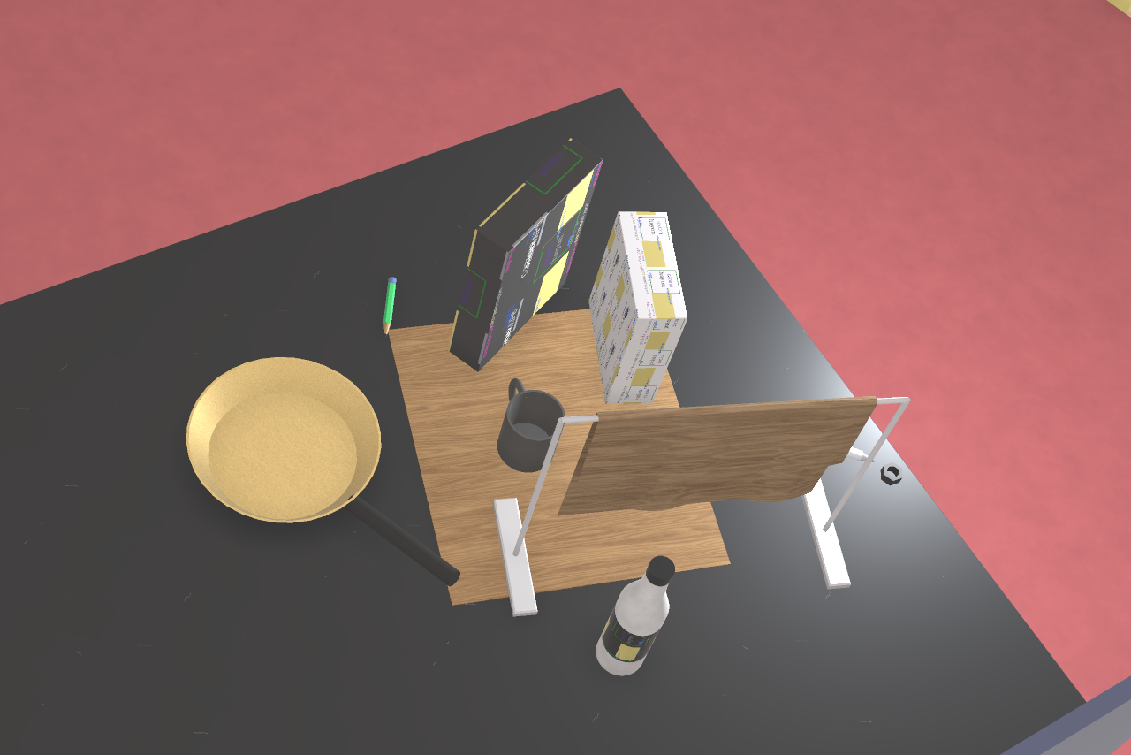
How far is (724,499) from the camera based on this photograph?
88.05 inches

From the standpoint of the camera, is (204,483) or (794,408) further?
(204,483)

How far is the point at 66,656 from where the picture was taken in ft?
6.791

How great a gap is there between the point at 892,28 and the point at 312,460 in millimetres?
2382

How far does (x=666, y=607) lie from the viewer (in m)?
2.075

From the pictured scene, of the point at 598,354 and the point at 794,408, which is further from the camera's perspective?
the point at 598,354

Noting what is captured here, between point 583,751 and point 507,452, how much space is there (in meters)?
0.399

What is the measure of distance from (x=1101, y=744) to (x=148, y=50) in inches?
97.52

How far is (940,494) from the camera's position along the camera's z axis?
348.4cm

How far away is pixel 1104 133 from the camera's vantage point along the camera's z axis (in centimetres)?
411.6

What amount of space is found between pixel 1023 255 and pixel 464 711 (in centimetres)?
216.8

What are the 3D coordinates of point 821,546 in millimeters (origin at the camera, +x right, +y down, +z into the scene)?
(331, 219, 2321)

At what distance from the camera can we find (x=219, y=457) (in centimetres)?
224.3

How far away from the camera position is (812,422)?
2065 mm

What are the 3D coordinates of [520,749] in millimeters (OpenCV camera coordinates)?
(-53, 437, 2109)

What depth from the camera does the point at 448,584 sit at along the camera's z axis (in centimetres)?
213.7

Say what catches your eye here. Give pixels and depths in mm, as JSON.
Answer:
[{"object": "pencil", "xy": [389, 304], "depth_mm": 2409}, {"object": "box", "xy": [523, 254], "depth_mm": 2225}]

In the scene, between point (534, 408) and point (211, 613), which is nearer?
point (211, 613)
